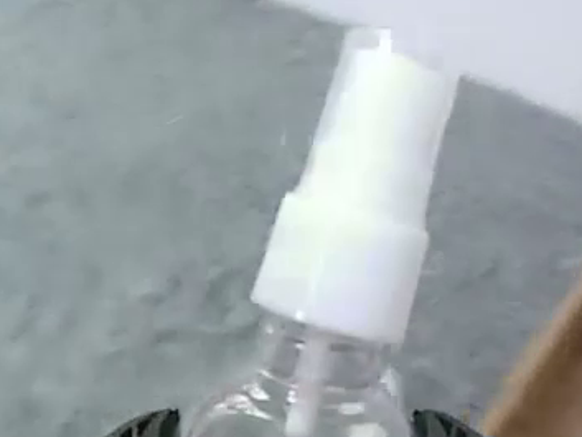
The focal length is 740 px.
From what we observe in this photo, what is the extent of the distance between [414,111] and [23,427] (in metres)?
0.24

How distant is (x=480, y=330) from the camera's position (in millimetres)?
369

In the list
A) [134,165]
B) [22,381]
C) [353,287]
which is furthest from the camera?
[134,165]

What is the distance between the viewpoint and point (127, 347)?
0.33 meters

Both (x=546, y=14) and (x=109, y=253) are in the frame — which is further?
(x=546, y=14)

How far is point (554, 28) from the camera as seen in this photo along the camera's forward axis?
52.6 centimetres

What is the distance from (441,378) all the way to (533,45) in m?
0.30

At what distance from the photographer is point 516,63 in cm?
56.0

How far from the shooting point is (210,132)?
0.46 metres

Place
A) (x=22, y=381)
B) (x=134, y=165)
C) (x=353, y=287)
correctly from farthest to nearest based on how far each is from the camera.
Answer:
1. (x=134, y=165)
2. (x=22, y=381)
3. (x=353, y=287)

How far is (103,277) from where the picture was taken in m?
0.36

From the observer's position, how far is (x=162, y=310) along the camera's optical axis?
1.133 ft

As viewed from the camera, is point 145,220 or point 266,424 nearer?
point 266,424

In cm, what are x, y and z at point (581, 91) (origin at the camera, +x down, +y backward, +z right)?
(-9.1, -53.8, 20.9)

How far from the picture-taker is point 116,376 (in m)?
0.31

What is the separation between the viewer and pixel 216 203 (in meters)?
0.41

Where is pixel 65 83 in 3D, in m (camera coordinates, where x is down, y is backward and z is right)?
(-0.085, -0.489, -0.143)

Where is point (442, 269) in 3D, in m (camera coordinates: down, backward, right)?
(0.028, -0.398, 0.082)

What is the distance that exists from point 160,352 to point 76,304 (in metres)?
0.05

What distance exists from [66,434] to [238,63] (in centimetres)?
30.9

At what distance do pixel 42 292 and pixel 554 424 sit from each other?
24.1 cm

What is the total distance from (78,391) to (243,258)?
108 mm

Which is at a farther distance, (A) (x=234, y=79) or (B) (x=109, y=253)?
(A) (x=234, y=79)
